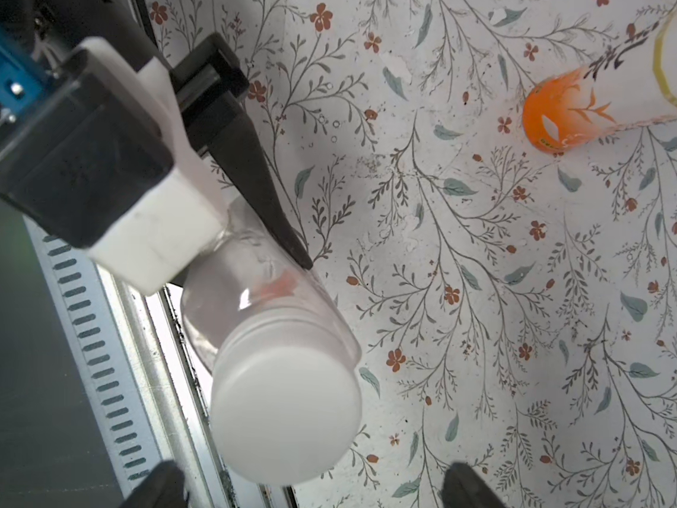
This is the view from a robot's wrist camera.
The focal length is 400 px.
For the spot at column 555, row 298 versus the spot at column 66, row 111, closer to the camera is the spot at column 66, row 111.
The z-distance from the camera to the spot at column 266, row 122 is 32.8 centimeters.
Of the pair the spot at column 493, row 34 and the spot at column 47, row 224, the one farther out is the spot at column 493, row 34.
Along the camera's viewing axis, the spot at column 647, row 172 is 38.9 centimeters out.
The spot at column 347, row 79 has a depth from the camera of 33.7 centimeters.
